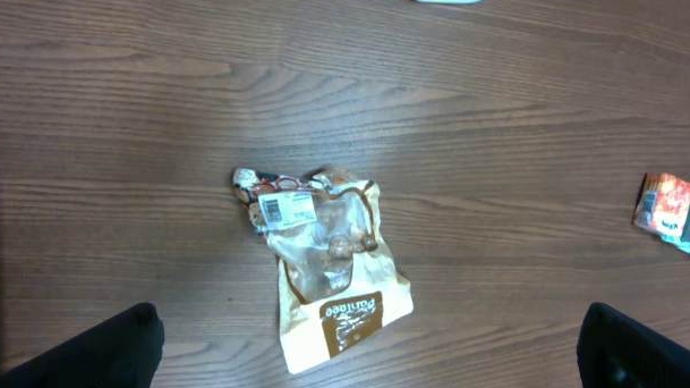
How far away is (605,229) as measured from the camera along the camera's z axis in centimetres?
49.2

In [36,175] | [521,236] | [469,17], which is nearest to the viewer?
[36,175]

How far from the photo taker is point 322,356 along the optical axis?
0.389m

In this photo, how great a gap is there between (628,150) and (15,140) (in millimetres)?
699

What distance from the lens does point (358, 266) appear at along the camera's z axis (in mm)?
381

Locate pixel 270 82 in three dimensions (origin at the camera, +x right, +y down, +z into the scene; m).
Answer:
(-0.076, -0.113, 0.376)

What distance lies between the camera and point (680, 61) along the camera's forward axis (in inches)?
19.68

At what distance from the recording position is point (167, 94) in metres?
0.355

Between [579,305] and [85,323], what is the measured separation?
58.8 cm

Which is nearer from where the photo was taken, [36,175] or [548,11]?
[36,175]

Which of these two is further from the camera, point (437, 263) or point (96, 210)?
point (437, 263)

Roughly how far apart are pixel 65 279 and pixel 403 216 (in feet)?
1.132

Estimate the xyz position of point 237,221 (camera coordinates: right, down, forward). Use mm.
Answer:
(-110, 29, 379)

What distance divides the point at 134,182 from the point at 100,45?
5.02 inches

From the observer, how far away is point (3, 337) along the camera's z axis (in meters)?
0.341

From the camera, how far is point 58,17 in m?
0.329

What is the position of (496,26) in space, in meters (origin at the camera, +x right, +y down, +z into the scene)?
(0.179, -0.197, 0.430)

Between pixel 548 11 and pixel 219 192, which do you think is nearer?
pixel 219 192

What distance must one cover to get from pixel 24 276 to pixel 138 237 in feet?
0.337

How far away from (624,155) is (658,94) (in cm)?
9.9

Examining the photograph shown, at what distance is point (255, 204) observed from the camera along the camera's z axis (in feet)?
1.168

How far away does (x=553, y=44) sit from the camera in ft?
1.478

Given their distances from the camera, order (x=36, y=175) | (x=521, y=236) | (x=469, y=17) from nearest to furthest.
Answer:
(x=36, y=175)
(x=469, y=17)
(x=521, y=236)
